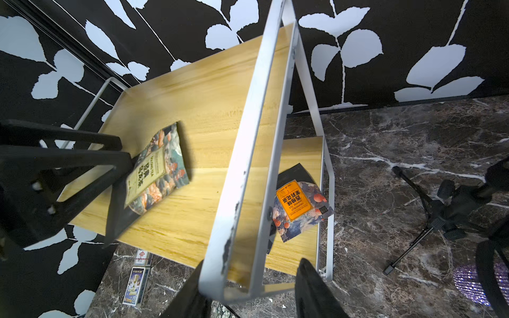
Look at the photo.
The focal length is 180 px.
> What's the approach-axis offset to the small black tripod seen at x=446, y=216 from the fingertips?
0.131 m
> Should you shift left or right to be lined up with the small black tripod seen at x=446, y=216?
right
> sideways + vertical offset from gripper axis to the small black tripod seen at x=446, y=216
right 0.269 m and down 0.085 m
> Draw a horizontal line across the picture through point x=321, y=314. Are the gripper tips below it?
no
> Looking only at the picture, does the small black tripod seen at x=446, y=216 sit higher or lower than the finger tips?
higher
